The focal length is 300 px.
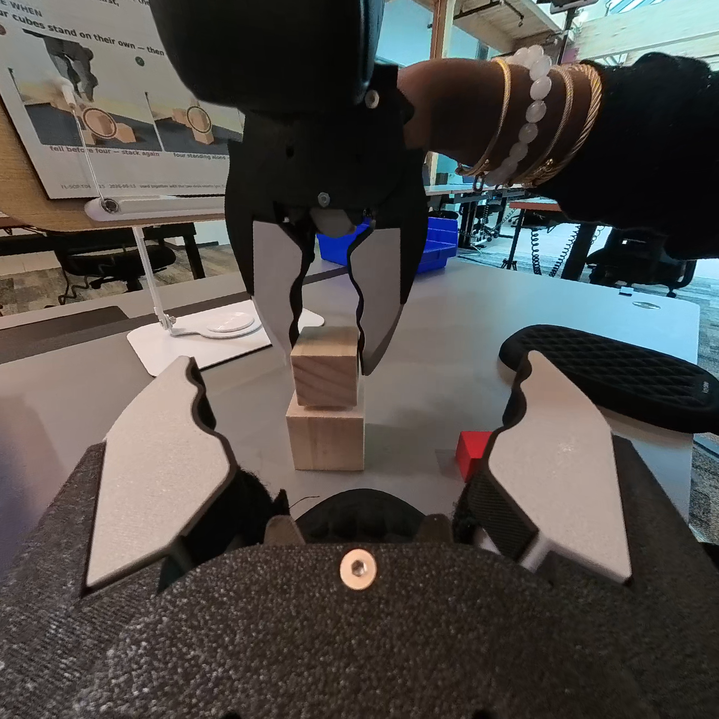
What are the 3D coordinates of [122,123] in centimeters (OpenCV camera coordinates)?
(-20.7, -20.7, 26.4)

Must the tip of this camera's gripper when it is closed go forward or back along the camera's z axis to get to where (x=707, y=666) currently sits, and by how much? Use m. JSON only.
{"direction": "back", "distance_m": 0.102}

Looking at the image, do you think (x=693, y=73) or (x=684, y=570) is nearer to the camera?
(x=684, y=570)

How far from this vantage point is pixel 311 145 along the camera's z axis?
5.22 inches

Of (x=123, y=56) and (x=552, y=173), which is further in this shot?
(x=123, y=56)

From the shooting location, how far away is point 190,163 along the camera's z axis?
0.990 ft

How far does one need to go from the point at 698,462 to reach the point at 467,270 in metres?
1.199

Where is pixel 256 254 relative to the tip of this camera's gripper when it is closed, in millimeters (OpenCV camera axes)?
(-54, -47, 14)

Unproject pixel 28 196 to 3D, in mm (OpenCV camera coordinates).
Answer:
(-256, -126, 234)

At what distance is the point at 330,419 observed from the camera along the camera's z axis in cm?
19.2

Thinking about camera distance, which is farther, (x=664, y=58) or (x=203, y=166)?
(x=203, y=166)

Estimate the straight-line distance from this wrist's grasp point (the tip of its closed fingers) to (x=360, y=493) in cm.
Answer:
9.8

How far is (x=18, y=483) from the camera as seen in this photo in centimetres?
20.7

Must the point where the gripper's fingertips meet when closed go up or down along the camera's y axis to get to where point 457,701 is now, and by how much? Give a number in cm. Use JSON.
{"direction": "down", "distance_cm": 5.1}

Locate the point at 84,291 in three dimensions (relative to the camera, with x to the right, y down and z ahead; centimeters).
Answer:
(-238.5, -59.3, 261.9)

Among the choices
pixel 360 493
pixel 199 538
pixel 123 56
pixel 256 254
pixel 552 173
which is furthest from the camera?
pixel 123 56

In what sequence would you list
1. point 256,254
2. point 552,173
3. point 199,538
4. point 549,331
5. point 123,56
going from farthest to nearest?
point 549,331 > point 123,56 > point 552,173 > point 256,254 > point 199,538

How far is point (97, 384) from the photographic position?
12.12 inches

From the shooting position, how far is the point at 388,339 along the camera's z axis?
18.3 cm

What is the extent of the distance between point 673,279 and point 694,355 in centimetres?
196.1

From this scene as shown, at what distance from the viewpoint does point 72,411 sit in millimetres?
272

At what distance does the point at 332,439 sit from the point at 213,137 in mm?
333

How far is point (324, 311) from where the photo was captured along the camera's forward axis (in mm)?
481

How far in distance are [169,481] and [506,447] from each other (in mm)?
81

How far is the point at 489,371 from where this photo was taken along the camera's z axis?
32.9cm

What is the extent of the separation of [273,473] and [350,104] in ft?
0.693

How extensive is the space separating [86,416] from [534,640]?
34.7 cm
